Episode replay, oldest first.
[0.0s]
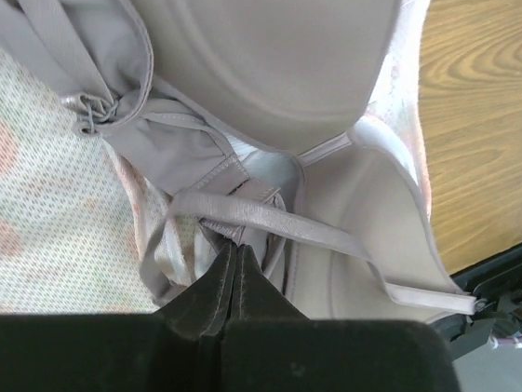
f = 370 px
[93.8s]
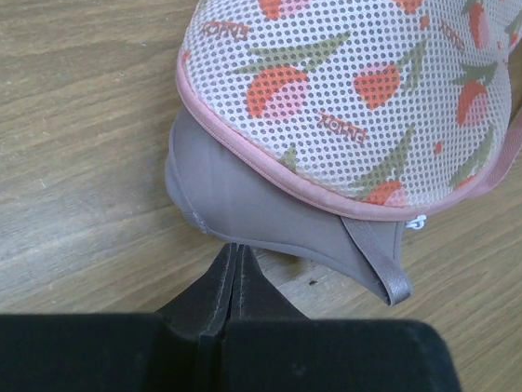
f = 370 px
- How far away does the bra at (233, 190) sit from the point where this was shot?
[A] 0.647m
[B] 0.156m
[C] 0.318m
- [B]
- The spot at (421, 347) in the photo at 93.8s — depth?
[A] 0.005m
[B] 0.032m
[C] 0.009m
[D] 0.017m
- [B]
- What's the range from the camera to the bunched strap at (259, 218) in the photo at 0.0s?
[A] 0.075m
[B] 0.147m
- [B]
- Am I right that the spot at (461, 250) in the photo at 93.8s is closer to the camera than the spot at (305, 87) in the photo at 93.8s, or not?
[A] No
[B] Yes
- [A]
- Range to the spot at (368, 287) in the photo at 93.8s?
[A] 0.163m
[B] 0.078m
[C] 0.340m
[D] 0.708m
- [A]
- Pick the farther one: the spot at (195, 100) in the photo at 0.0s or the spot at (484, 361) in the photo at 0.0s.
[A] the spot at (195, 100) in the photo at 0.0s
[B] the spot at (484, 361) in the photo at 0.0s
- [B]
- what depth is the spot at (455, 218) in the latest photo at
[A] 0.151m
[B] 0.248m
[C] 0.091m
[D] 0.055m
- [B]
